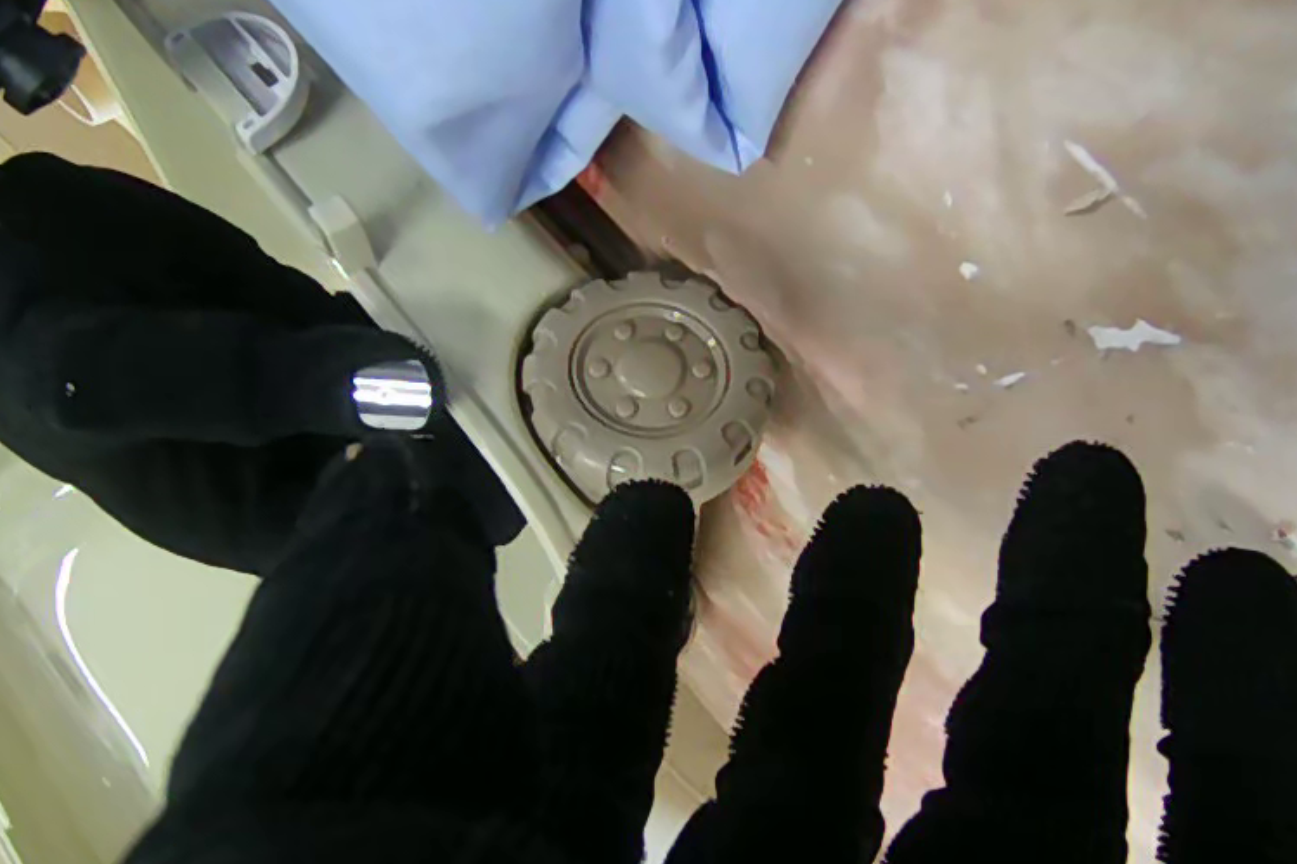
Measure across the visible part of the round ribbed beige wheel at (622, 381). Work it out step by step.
Real size ≈ 5.8 cm
Edge pixels: (518, 380), (779, 384)
Size in the image = √((779 − 518)² + (384 − 380)²) = 261 px
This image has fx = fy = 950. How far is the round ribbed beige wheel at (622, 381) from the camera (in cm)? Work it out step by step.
Depth = focal length × real size ÷ size in the image = 950 × 5.8 ÷ 261 = 21.1 cm
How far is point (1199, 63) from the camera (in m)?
0.111
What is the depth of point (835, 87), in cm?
15.7
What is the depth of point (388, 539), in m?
0.073
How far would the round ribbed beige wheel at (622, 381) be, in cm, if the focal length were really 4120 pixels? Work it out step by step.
Depth = focal length × real size ÷ size in the image = 4120 × 5.8 ÷ 261 = 91.6 cm
